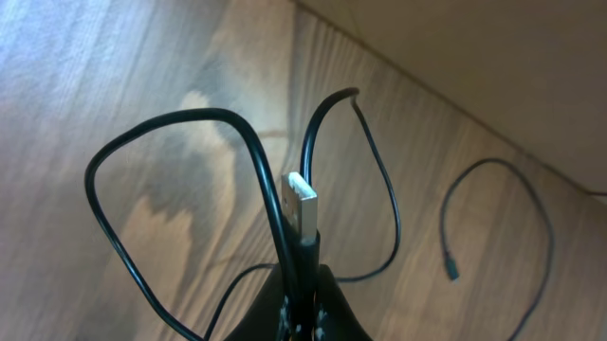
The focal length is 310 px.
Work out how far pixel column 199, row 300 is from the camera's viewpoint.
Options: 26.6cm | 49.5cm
26.6cm

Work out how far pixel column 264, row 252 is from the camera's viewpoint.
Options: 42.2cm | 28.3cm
28.3cm

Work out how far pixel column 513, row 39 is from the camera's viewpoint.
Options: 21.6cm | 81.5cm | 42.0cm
21.6cm

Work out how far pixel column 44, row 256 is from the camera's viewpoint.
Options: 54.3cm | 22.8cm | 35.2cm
22.8cm

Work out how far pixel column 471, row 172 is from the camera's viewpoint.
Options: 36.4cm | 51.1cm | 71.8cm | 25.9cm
36.4cm

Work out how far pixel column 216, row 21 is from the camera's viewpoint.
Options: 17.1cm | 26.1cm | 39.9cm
26.1cm

